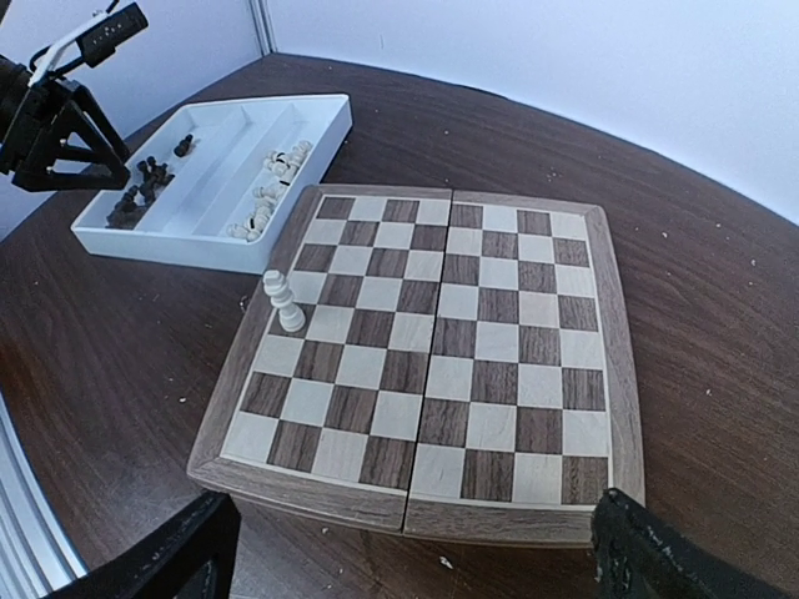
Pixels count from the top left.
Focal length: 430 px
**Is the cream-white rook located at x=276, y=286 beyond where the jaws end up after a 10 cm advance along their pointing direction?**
yes

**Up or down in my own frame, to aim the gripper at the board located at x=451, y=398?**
down

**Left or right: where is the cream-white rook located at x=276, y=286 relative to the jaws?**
left

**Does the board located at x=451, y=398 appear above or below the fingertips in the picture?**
above

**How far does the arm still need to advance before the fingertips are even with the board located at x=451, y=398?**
14.8 cm

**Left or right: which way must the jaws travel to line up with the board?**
right

